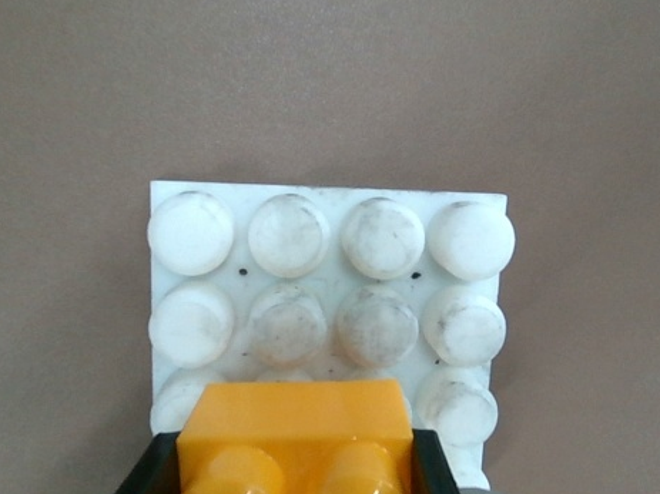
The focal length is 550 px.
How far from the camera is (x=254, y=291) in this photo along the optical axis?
0.643 ft

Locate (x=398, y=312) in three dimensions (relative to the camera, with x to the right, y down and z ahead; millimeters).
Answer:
(23, 22, 188)

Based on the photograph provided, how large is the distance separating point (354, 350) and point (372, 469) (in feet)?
0.196

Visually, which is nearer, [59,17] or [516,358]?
[59,17]

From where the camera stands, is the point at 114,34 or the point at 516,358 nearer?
the point at 114,34

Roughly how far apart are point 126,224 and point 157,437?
3.09 inches

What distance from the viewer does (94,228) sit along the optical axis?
7.71 inches

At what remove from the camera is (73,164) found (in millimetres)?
192

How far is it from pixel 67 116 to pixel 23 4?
0.038 metres

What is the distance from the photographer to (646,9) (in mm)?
203

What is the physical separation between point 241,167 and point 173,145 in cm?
2.5

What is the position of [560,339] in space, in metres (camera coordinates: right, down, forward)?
(0.092, 0.037, 0.219)

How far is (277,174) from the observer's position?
20.0 centimetres

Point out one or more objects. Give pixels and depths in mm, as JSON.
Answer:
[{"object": "yellow block", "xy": [297, 467], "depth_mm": 142}]

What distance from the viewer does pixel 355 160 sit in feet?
0.660

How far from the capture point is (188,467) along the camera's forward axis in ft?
0.463

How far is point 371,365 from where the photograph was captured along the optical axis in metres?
0.193
